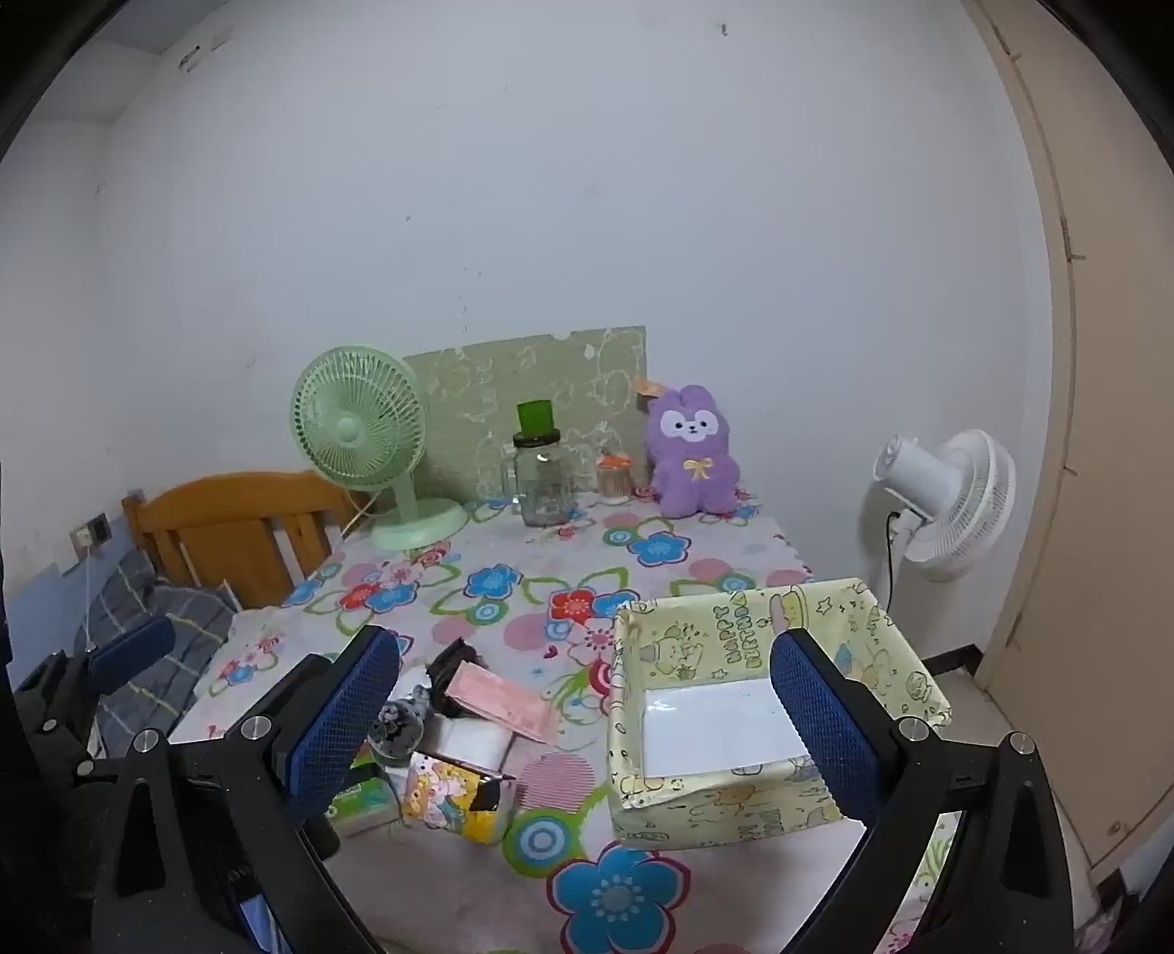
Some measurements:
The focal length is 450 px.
If this shot were printed on clear film and looked at from the front, would the purple plush appear on the right or left of the white fan? left
Which of the purple plush or the white fan would come nearer the other if slid rightward in the camera's view? the purple plush
